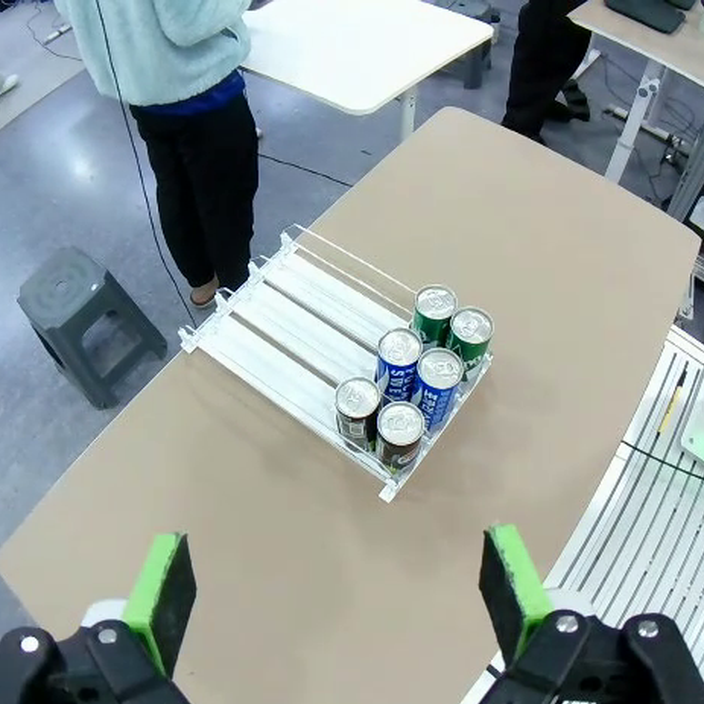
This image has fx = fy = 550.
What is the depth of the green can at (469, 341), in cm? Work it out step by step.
Physical size ~ 4.9 cm
Opposite edges: (448, 336), (488, 346)
Size in pixels = sqrt((488 - 448)**2 + (346 - 336)**2) = 41 px
Distance = focal length * physical size / size in pixels = 550 * 4.9 / 41 = 65.7 cm
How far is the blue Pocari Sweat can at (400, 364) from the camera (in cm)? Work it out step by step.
Physical size ~ 4.3 cm
Opposite edges: (378, 360), (415, 368)
Size in pixels = sqrt((415 - 378)**2 + (368 - 360)**2) = 38 px
Distance = focal length * physical size / size in pixels = 550 * 4.3 / 38 = 62.2 cm
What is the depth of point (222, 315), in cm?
81.2
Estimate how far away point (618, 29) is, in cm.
129.2
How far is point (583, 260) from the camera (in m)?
0.844
